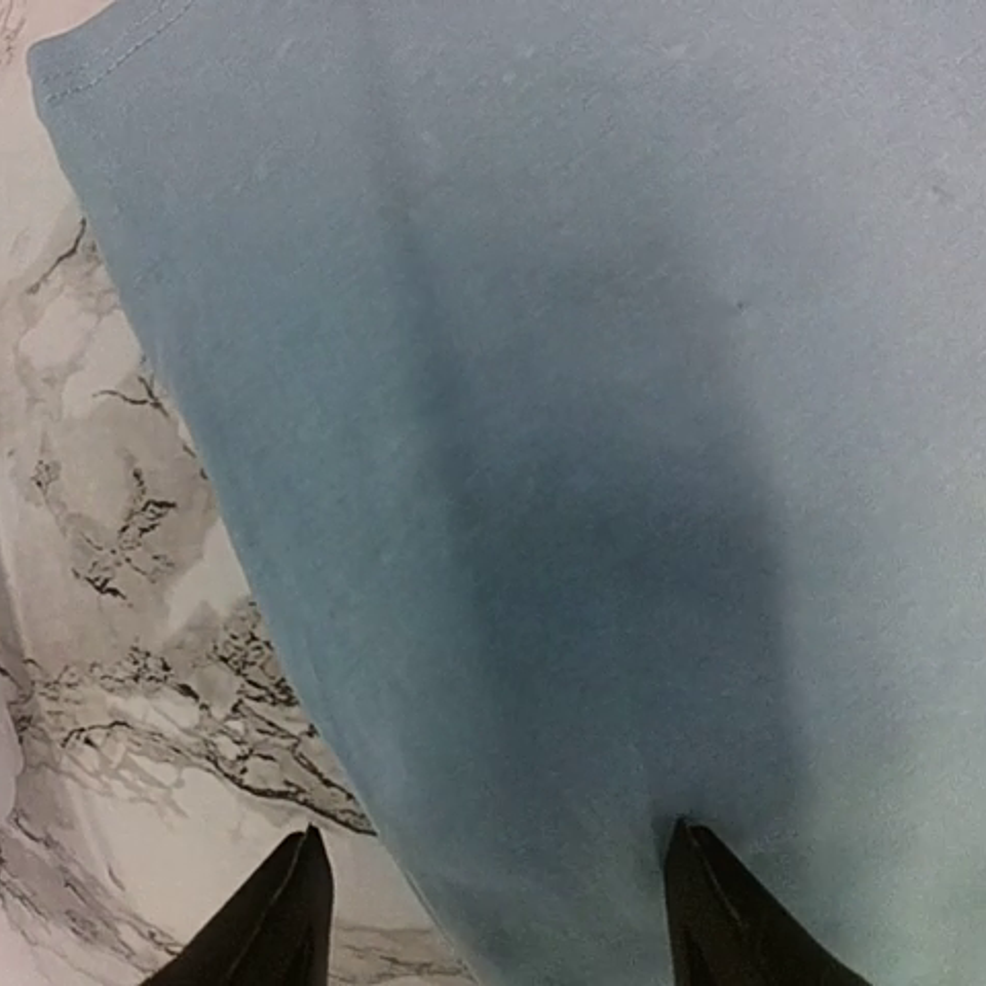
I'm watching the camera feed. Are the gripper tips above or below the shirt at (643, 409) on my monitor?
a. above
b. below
b.
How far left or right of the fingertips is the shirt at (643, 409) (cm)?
1.9 cm to the right
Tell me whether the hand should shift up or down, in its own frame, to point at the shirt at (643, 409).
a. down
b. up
b.
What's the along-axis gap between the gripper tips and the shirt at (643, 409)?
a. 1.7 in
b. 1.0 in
b.
